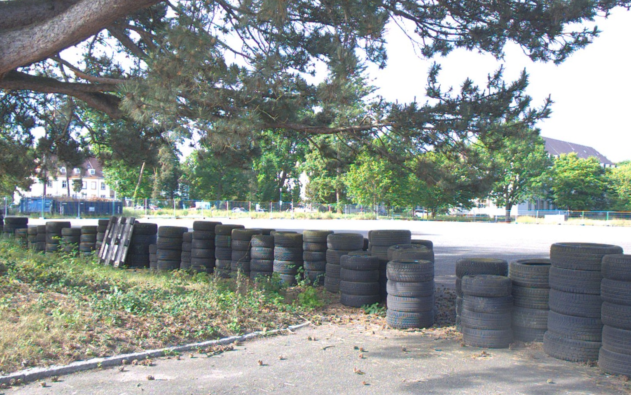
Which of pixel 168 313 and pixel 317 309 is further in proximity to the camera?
pixel 317 309

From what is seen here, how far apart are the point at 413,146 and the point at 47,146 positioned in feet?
29.9

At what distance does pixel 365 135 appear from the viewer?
11862 millimetres

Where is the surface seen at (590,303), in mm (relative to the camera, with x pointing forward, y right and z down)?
(6677, 2813, 1027)

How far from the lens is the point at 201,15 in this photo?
558 centimetres

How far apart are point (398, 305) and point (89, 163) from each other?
10.1 meters

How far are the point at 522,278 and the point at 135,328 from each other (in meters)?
4.35

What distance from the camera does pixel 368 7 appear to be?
14.4ft

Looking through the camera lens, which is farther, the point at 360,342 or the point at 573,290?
the point at 360,342

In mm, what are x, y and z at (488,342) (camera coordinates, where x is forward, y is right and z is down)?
(7333, 1928, 1539)

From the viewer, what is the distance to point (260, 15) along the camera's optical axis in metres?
4.49

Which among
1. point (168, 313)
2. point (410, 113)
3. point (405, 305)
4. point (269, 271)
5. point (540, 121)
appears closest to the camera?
point (168, 313)

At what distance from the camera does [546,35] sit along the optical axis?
894 centimetres

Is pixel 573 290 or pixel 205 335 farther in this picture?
pixel 205 335

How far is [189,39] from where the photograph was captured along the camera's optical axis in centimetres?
567

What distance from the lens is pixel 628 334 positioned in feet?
20.1

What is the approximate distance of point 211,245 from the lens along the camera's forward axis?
14.1 meters

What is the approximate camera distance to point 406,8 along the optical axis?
4747 mm

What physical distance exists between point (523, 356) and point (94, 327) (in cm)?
452

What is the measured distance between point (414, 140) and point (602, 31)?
3.12 meters

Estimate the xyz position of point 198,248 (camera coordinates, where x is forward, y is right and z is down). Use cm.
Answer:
(1417, -246, 103)

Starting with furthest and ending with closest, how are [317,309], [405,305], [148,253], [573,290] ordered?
[148,253] → [317,309] → [405,305] → [573,290]

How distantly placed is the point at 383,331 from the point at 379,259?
75.9 inches
